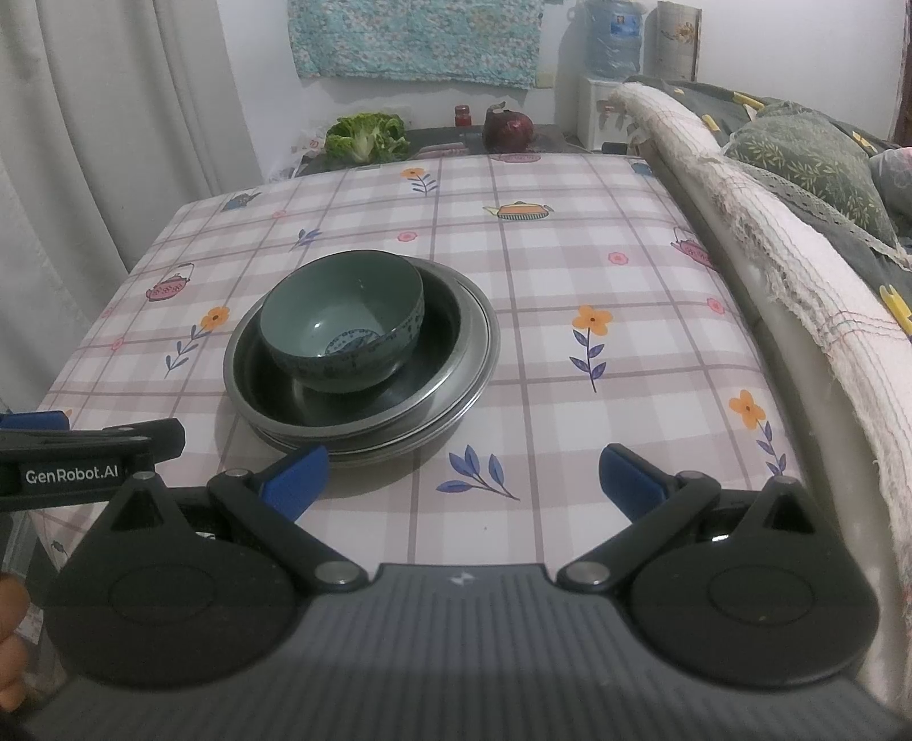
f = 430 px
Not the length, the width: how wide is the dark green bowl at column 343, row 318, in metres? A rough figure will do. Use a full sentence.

A grasp on the dark green bowl at column 343, row 318 requires a jaw opening of about 0.11 m.

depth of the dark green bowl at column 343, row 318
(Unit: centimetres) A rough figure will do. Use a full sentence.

From the viewpoint of this photo, the dark green bowl at column 343, row 318 is 32 cm away.

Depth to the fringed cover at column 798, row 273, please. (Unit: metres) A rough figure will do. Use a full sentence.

From where the picture was taken, the fringed cover at column 798, row 273 is about 0.30 m away.

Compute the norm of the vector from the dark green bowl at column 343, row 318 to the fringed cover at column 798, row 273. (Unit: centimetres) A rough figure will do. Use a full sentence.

Measured in 3D, the distance from the dark green bowl at column 343, row 318 to the fringed cover at column 798, row 273 is 41 cm.

